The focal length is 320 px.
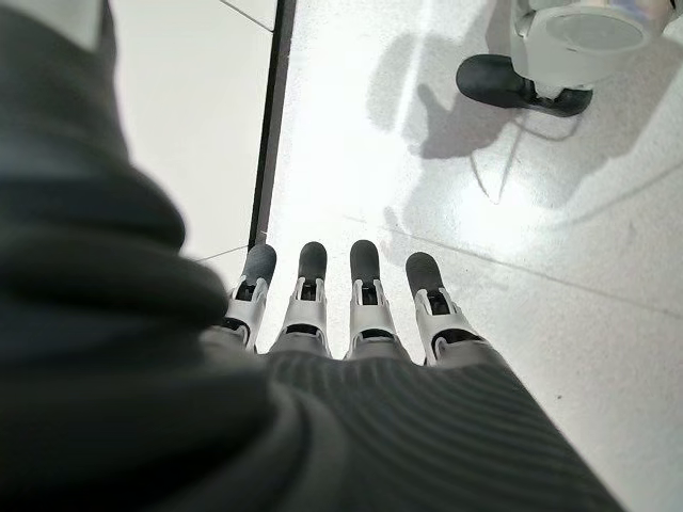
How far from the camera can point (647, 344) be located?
0.43 metres

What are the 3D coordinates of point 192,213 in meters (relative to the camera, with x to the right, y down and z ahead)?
(-0.183, -0.067, 0.473)

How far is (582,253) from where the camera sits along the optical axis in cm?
46.3

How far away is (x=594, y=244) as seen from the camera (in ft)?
1.48

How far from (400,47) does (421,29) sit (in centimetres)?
3.6

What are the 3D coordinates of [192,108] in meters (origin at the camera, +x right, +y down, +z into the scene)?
(-0.162, -0.199, 0.419)

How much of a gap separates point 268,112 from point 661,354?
69.5 centimetres

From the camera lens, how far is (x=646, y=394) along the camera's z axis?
448 mm

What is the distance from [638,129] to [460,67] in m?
0.24

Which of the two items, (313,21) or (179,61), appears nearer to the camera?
(179,61)

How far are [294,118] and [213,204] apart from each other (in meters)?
0.24

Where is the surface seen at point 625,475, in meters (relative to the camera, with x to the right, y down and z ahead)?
(0.485, 0.339, 0.475)

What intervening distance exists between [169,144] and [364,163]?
0.33 meters

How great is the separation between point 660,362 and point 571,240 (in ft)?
0.67

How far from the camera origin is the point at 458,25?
46.3 cm

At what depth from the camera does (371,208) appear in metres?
0.59

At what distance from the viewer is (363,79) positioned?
53.8 cm

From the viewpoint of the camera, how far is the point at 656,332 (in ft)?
1.40

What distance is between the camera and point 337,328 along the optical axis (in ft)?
2.19

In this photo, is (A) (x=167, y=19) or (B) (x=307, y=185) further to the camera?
(B) (x=307, y=185)

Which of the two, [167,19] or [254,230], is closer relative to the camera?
[167,19]
